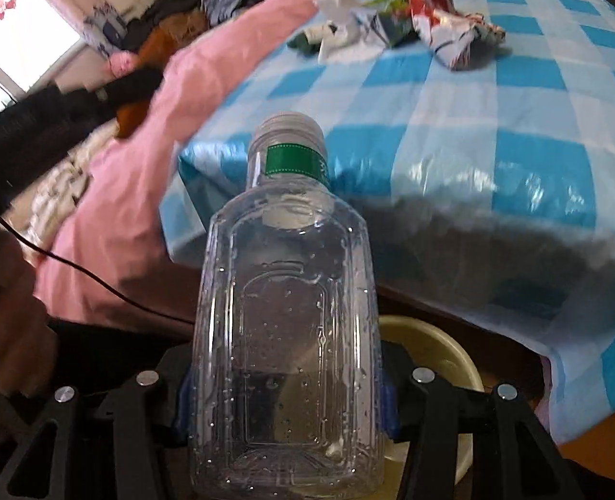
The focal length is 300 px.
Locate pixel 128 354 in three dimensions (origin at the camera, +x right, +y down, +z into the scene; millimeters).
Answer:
(-180, 108, 248)

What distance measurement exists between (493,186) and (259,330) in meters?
0.120

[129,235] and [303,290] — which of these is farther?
[129,235]

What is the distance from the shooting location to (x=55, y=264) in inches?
10.96

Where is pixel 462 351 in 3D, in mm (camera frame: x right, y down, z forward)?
(146, 94, 237)

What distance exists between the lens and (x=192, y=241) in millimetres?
281

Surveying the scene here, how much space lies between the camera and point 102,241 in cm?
28.6

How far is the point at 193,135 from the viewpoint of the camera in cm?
32.4

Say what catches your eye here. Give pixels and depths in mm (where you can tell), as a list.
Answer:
- yellow bowl (434, 348): 273 mm
- clear plastic bottle (288, 319)

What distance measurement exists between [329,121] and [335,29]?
184 mm

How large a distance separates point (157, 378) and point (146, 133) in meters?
0.389

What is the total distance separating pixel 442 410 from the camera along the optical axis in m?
0.064

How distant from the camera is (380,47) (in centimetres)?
23.8

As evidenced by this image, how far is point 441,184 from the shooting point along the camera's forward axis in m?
0.134

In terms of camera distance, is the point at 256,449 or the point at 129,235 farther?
the point at 129,235

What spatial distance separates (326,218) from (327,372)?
5.0 cm

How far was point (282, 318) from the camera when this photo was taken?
86 mm

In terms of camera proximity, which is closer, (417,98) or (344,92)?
(417,98)
